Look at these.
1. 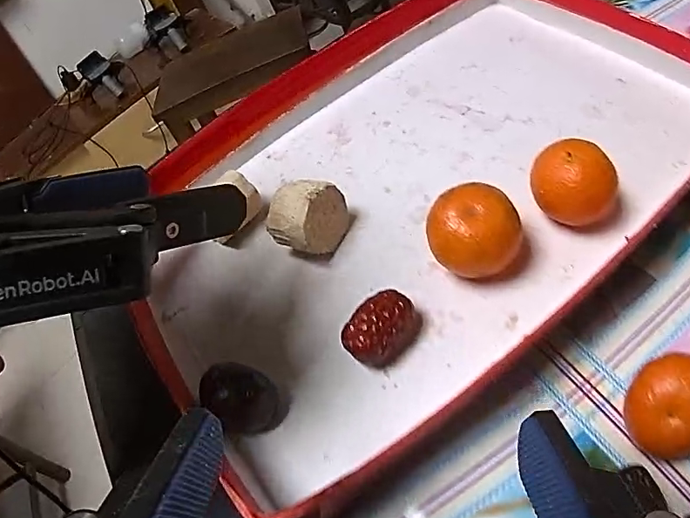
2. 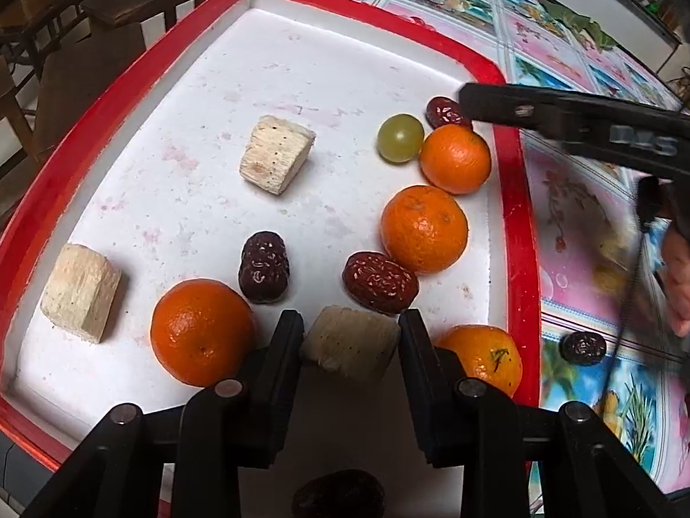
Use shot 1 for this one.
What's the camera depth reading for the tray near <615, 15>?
258 mm.

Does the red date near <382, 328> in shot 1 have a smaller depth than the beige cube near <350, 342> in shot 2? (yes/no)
No.

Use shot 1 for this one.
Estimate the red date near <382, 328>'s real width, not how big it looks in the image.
30 mm.

